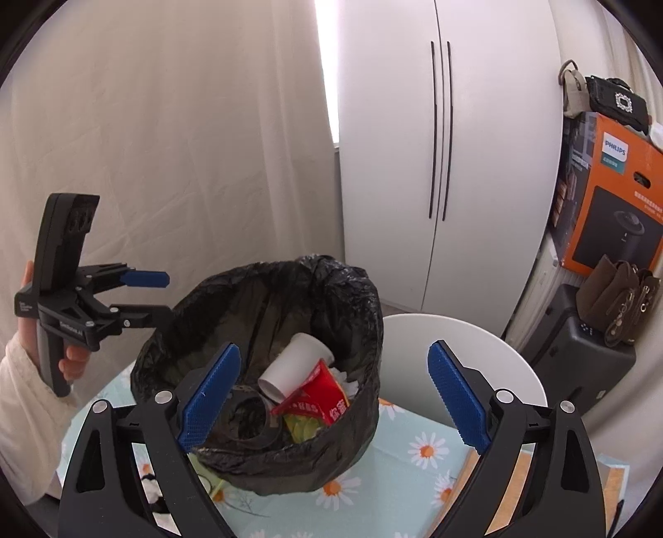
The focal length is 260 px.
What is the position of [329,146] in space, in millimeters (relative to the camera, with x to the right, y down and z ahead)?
(-6, -601, 1087)

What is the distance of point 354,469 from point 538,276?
105.2cm

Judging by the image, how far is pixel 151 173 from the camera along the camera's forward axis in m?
0.507

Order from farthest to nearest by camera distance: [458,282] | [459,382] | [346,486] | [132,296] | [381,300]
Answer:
[381,300]
[458,282]
[132,296]
[346,486]
[459,382]

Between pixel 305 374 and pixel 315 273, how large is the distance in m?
0.135

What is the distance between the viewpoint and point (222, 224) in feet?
2.497

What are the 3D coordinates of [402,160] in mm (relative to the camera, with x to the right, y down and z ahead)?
(314, -499, 1004)

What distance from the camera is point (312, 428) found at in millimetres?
263

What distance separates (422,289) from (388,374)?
1000 mm

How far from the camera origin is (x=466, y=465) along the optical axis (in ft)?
0.731

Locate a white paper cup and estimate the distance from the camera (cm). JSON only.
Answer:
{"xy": [290, 368], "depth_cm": 31.4}

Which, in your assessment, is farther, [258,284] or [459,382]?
[258,284]

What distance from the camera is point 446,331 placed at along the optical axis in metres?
0.364

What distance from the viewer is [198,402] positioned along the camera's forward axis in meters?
0.069

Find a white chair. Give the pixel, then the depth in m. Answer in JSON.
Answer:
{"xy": [464, 344], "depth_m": 0.346}

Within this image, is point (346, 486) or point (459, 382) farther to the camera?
point (346, 486)

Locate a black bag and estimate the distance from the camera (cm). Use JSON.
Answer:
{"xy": [365, 298], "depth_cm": 24.3}

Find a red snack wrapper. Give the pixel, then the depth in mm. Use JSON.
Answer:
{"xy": [319, 397], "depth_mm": 263}

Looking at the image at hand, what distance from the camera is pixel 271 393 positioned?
30.3 centimetres

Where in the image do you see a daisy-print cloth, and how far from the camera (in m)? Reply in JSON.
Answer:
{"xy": [414, 451], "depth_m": 0.266}

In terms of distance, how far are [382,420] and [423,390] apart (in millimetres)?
100

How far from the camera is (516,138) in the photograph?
665 mm
